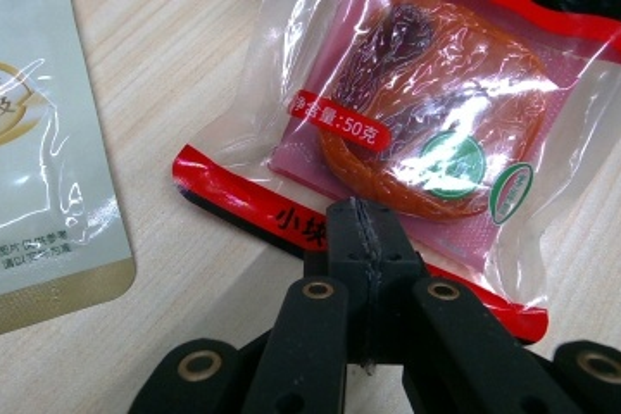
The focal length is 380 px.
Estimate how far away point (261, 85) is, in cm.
12.9
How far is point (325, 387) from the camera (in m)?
0.046
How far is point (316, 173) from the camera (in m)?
0.094
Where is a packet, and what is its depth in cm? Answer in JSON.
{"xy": [442, 107], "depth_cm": 9.4}
